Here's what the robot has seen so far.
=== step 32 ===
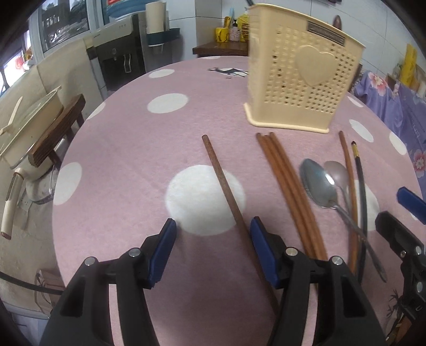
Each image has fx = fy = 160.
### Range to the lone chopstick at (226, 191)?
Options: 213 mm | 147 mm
147 mm

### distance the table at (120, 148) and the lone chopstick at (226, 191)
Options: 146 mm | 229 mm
146 mm

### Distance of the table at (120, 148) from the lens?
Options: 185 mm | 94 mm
185 mm

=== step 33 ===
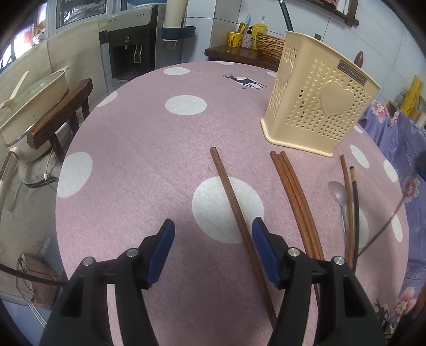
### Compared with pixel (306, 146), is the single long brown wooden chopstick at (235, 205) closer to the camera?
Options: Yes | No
Yes

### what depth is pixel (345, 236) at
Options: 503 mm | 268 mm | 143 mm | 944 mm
143 mm

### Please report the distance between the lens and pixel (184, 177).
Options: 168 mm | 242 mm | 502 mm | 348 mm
168 mm

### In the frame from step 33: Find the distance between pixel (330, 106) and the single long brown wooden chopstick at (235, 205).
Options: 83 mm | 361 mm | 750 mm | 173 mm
173 mm

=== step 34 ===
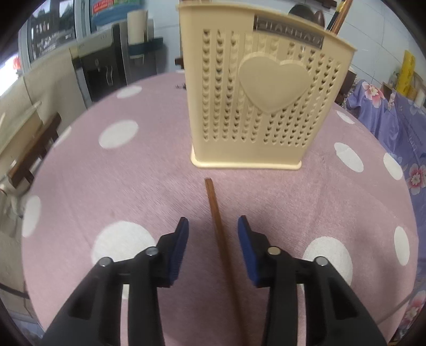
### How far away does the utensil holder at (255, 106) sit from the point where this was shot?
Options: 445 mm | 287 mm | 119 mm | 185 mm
119 mm

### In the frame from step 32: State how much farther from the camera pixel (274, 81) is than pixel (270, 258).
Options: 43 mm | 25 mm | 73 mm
73 mm

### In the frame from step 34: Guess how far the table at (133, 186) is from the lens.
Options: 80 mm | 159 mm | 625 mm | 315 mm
159 mm

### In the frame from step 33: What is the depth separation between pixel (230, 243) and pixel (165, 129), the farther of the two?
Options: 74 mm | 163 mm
74 mm

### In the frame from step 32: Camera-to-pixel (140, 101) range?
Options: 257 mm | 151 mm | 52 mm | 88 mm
257 mm

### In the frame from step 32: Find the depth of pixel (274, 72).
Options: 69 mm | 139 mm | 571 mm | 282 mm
139 mm

